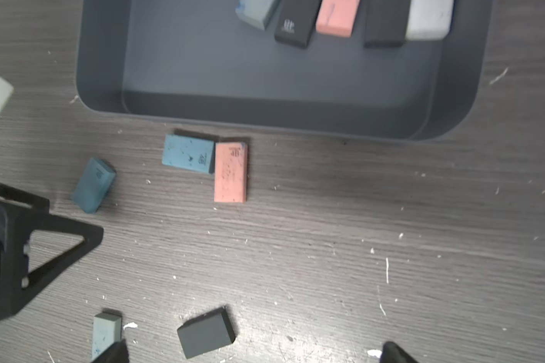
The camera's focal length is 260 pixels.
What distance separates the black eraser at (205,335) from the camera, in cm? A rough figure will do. around 21 cm
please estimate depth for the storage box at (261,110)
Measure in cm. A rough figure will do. around 20 cm
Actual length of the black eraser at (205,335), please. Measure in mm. around 47 mm
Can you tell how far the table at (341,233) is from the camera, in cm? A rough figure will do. around 19 cm
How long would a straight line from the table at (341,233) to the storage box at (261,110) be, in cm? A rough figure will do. around 11 cm
